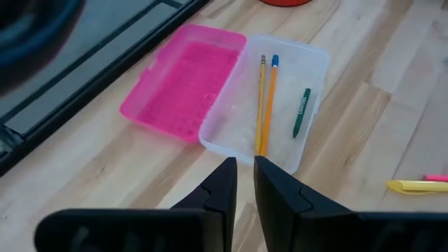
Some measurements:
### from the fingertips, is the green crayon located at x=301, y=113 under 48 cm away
Yes

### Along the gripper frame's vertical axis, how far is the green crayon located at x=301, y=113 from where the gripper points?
Down: 3.7 cm

